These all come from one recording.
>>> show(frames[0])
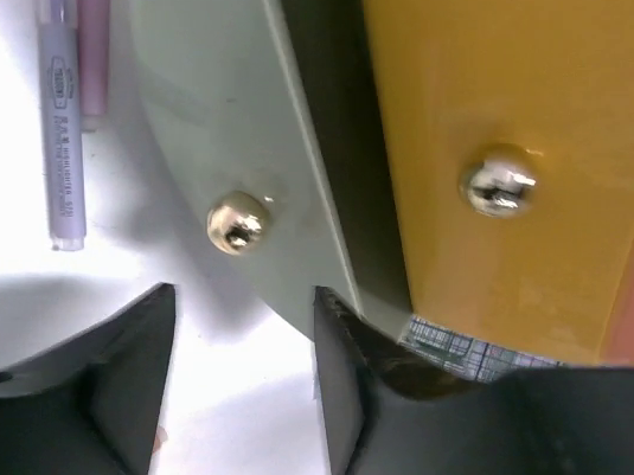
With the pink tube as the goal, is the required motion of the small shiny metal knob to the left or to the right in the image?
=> left
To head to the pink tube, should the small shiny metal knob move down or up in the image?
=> up
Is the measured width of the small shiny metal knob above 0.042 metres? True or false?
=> False.
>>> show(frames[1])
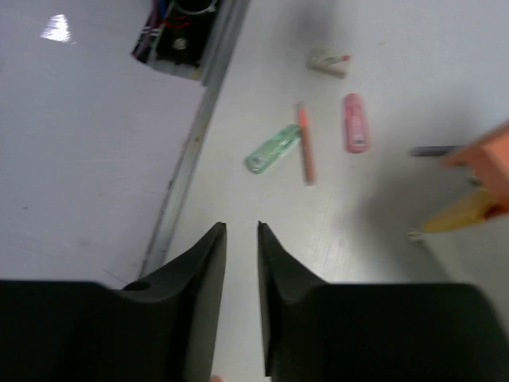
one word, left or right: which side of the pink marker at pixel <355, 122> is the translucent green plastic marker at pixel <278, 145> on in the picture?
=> left
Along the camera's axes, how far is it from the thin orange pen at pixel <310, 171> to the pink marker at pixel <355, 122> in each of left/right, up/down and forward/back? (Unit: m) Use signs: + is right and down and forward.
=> 0.063, -0.066, 0.006
